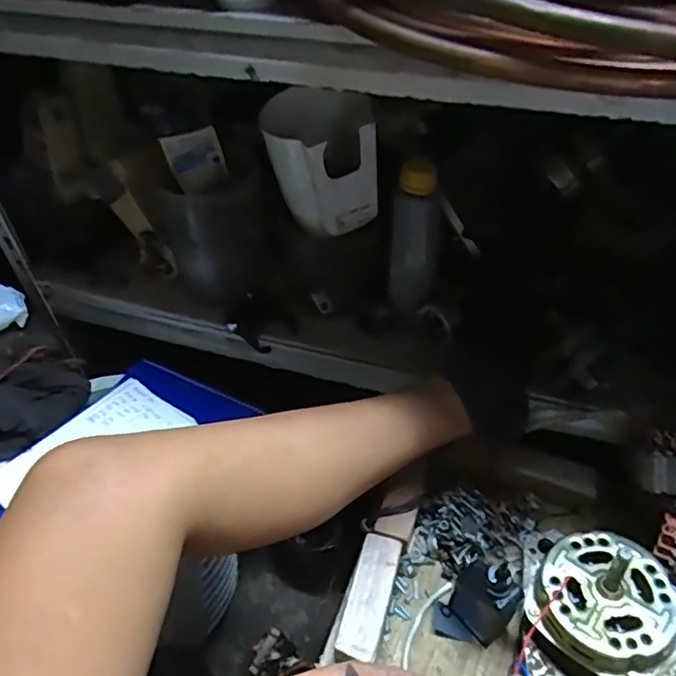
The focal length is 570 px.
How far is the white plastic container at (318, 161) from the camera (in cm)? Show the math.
Edge pixels: (318, 88), (318, 234)
Physical size ≈ 16.9 cm
Size in the image = 234 - 88 = 146 px
Depth = focal length · physical size / size in the image = 570 · 16.9 / 146 = 66.0 cm
